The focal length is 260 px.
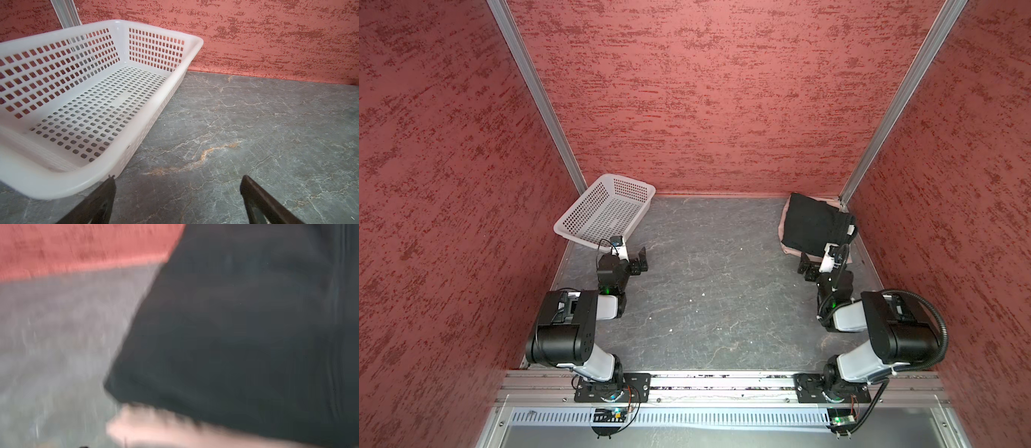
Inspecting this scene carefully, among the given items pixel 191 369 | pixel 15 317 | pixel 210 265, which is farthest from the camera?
pixel 15 317

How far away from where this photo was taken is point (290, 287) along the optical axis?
0.577 feet

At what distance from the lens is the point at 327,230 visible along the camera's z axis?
191mm

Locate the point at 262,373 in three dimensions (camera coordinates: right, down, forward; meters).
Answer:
(0.049, 0.020, 0.149)

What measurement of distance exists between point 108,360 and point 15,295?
0.777ft

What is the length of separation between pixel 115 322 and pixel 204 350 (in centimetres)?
19.9

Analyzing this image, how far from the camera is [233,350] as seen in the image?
157mm

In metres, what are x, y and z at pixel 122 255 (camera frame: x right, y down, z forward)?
(-0.098, -0.138, 0.478)

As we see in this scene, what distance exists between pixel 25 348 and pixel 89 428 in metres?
0.154

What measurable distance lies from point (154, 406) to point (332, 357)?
4.81 inches

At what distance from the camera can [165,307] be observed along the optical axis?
0.662 feet

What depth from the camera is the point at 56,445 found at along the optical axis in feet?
0.774

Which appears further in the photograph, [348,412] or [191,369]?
[191,369]

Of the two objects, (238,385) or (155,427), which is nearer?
(238,385)

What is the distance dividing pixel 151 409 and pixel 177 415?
2.1 centimetres

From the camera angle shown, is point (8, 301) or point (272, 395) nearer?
point (272, 395)

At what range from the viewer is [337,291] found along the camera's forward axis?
0.512 feet

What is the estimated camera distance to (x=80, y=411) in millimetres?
254

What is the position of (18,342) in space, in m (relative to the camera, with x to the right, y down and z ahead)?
(-0.189, 0.005, 0.347)

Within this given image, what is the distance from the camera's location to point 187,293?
0.214m

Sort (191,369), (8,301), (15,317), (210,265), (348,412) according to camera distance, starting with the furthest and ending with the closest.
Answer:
(8,301), (15,317), (210,265), (191,369), (348,412)

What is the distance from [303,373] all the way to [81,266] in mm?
434
